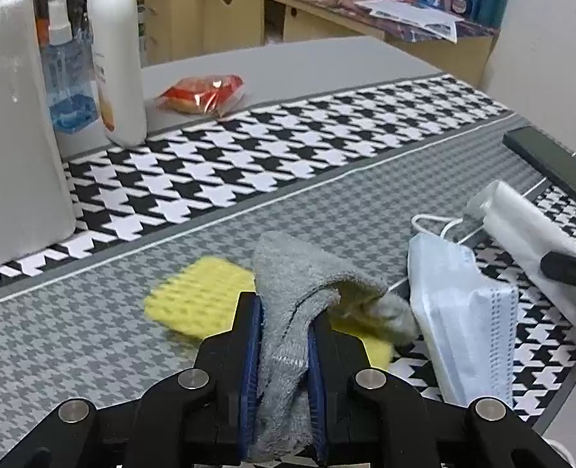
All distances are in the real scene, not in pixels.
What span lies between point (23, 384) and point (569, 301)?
1.107 feet

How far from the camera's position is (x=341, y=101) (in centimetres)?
42.0

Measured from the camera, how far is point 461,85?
0.515 metres

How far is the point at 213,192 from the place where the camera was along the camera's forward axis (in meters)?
0.290

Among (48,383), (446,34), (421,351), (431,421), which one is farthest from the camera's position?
(446,34)

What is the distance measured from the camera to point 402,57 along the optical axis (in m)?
0.568

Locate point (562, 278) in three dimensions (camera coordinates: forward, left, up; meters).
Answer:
(0.208, -0.178, -0.033)

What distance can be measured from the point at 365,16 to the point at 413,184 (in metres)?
0.603

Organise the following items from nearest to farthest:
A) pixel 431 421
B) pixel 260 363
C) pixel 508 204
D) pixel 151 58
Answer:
pixel 431 421 < pixel 260 363 < pixel 508 204 < pixel 151 58

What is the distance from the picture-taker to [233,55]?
49.5 centimetres

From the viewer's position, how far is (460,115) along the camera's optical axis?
437 mm

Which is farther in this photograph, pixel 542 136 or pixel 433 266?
pixel 542 136

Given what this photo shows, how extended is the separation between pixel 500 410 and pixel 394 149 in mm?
319

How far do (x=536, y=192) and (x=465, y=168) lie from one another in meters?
0.082

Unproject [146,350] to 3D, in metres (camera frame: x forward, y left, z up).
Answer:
(0.195, 0.075, -0.063)

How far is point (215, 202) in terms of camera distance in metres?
0.283

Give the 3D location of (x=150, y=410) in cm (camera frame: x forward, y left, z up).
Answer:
(7.0, 2.7, -3.6)

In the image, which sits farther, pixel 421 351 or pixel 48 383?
pixel 421 351

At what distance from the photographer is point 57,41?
27.6cm

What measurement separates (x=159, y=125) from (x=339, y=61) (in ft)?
0.963

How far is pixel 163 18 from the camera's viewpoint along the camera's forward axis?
5.294 feet

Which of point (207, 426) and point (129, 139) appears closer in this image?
point (207, 426)

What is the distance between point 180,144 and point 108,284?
6.20 inches
